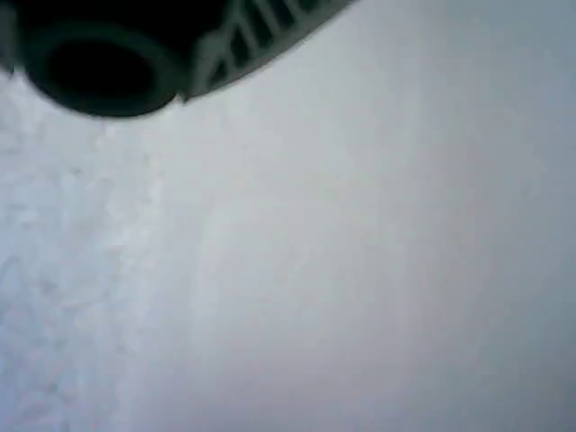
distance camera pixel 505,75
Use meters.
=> Roughly 0.219 m.
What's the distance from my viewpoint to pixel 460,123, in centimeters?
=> Its depth is about 22.6 cm.
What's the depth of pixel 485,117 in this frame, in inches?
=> Around 8.9 in.
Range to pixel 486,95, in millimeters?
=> Close to 222 mm.
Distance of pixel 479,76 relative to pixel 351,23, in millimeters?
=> 74 mm
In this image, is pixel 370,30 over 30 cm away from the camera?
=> No.
